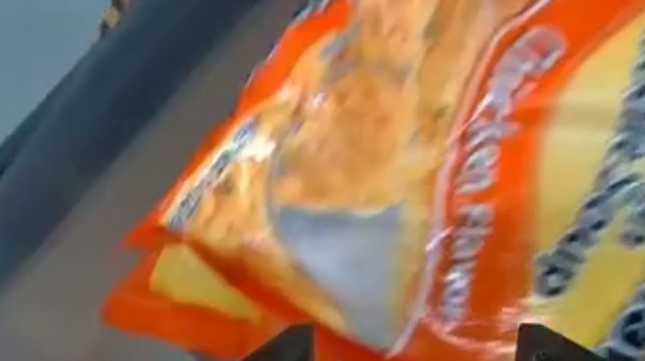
**what is distance of the surface at (80, 339) to the camera
(Unit: centimeters) No need to be exact. Format: JSON**
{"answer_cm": 20}

**How far back from the lens is the surface at (351, 255)? (Unit: centimeters) No need to be exact. Format: JSON**
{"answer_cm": 12}

**Hey, which is nearer the camera, the surface at (99, 297) or the surface at (472, 276)? Format: JSON**
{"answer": "surface at (472, 276)"}

**What's the camera's distance to the surface at (571, 78)? (Unit: centimeters) No need to be exact. Format: JSON**
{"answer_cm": 12}

**How far is the surface at (389, 164) from where the picture was taken? (Unit: centimeters) No need to be exact. Format: JSON**
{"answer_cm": 12}

**What's the distance from my viewpoint to the surface at (630, 82)? (Unit: centimeters) No need to be exact. Format: JSON**
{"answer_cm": 12}

